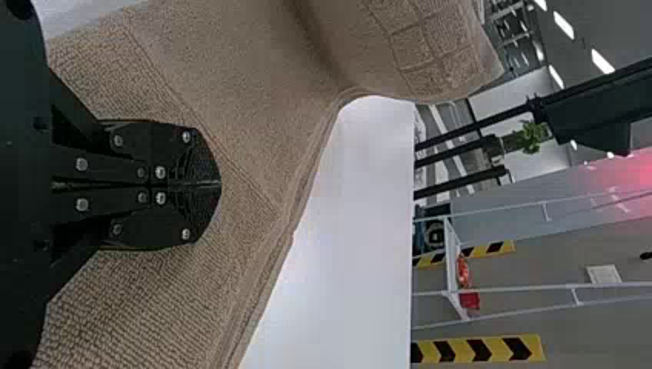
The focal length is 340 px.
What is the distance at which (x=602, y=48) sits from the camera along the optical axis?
5.388m

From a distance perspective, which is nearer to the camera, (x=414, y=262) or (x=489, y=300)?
(x=489, y=300)

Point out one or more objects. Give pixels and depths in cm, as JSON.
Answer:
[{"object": "reddish glow", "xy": [637, 168], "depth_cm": 207.8}]

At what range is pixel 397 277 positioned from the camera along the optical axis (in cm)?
40.8

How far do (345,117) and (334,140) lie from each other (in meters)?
0.059

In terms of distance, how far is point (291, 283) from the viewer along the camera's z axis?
0.829 feet

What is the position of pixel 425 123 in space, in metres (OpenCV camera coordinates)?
(1.398, -0.883, 4.960)

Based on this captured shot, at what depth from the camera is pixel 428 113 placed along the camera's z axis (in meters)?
5.370

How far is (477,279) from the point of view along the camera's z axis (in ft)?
6.911

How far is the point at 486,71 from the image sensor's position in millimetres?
239

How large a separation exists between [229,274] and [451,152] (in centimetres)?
235.5

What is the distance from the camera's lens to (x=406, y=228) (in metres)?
0.480

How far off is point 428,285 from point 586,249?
928mm

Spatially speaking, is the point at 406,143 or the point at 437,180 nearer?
the point at 406,143

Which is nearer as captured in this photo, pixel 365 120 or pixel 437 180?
pixel 365 120

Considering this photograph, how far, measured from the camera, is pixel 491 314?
188.5 cm

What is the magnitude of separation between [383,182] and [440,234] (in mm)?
2243

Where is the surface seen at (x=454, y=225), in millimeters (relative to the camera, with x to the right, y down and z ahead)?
(915, 313, 2472)
